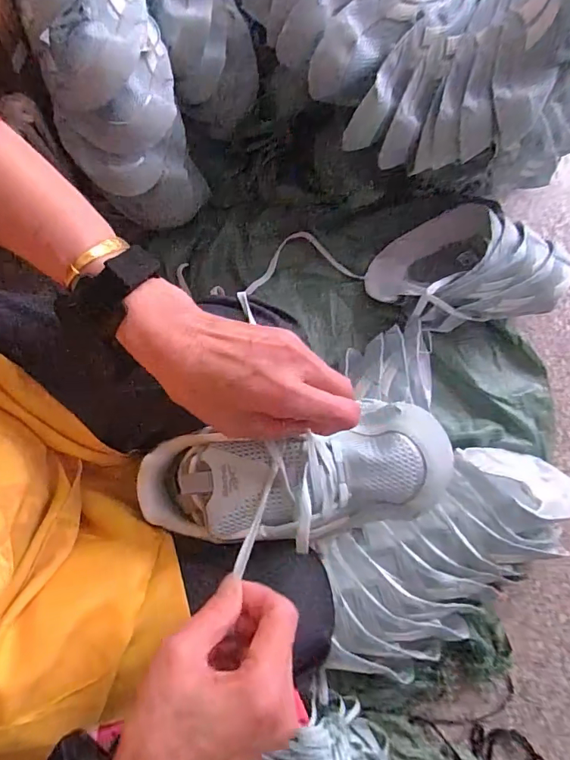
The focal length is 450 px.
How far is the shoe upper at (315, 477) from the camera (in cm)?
34.5
